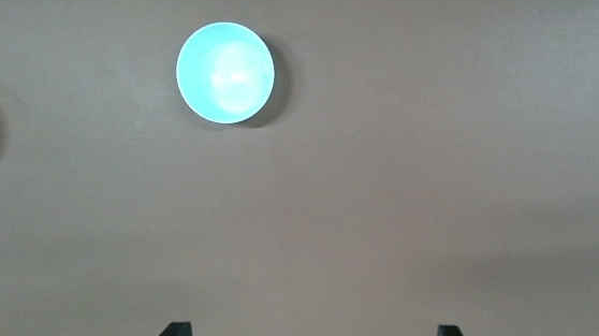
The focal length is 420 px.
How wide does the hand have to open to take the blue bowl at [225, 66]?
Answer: 11.7 centimeters
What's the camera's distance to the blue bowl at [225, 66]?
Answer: 53.6 centimeters
